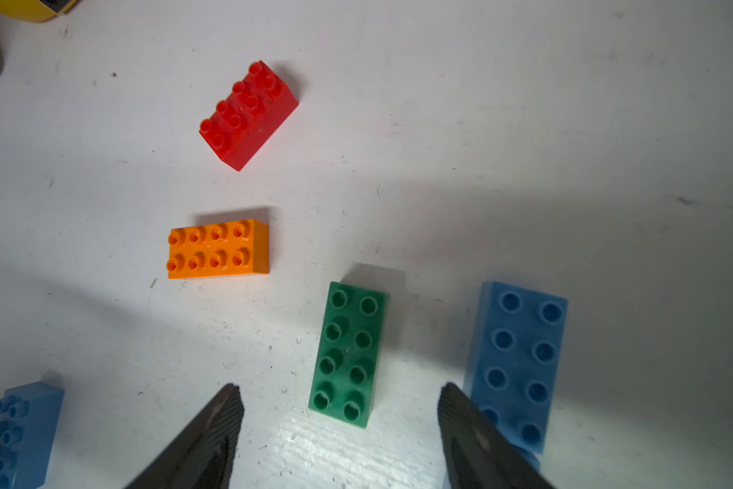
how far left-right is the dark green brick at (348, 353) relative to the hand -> right: 4mm
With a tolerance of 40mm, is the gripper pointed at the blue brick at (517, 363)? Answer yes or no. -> no
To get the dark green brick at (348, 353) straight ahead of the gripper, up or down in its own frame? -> down
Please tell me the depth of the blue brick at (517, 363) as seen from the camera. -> around 124mm
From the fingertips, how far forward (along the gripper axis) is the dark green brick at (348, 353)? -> around 42mm
